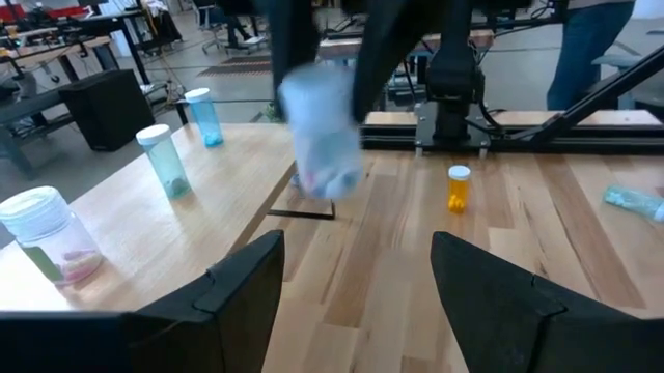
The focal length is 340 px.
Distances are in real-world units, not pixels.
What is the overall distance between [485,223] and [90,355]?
0.46 metres

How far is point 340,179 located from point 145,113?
11.956ft

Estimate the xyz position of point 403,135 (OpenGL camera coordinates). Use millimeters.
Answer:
(133, 104, -648)

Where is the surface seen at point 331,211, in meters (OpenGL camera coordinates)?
(-0.004, -0.033, -0.498)

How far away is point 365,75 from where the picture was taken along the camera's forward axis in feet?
0.40

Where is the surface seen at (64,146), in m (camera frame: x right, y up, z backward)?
(-2.472, 0.393, -3.050)

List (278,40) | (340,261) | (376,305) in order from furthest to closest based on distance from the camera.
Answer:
(340,261)
(376,305)
(278,40)

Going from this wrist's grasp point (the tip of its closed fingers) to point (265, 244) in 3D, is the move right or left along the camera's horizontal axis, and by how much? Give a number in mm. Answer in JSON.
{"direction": "left", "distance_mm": 29}

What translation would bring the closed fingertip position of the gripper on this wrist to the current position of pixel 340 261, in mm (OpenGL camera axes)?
(-2, -70, -304)

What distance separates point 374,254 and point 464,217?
0.14 metres

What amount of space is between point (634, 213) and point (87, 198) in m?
0.62

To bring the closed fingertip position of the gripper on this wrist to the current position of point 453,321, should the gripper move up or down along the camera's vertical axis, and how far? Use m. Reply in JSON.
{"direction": "down", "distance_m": 0.017}

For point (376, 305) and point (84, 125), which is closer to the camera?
point (376, 305)

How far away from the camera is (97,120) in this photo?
2.73 metres

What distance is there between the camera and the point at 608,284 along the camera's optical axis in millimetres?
341

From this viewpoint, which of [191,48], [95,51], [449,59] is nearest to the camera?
[449,59]

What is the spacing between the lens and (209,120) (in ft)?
1.23

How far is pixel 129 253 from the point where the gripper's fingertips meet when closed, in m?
0.21

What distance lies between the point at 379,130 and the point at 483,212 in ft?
0.94

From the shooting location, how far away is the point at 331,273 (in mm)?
399

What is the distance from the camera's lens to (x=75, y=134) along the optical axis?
10.784 ft

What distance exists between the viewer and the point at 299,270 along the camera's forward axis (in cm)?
40.8

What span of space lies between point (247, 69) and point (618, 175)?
15.072ft

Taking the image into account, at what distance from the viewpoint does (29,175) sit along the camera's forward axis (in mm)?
2649

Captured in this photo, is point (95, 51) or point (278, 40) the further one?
point (95, 51)

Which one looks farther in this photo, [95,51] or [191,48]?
[191,48]

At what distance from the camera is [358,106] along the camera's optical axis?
121 mm
